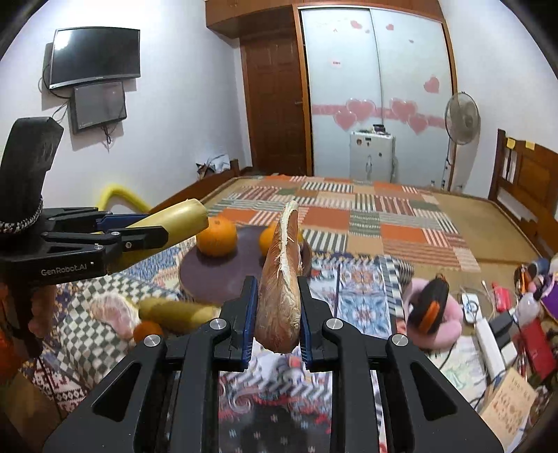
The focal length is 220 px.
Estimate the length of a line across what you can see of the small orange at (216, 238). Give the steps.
True size ≈ 6.3 cm
Edges: (216, 216), (216, 256)
Size in pixels = 256 - 216 = 40 px
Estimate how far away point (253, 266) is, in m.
0.31
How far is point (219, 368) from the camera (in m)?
0.06
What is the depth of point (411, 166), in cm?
171.6
